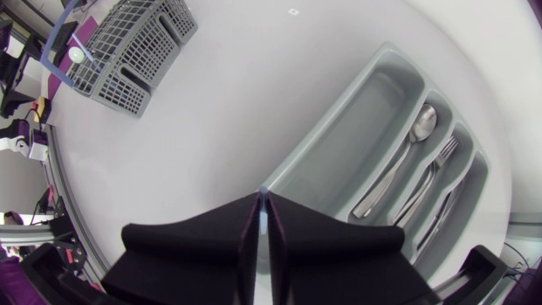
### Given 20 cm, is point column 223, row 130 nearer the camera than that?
No.

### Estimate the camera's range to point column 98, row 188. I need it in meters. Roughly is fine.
Depth: 0.28 m.

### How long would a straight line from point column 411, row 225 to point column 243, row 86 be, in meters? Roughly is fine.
My estimate is 0.32 m.

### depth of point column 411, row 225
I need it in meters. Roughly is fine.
That's 0.22 m.

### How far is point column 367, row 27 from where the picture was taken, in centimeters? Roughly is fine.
About 28 cm.

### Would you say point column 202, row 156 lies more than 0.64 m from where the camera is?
No.

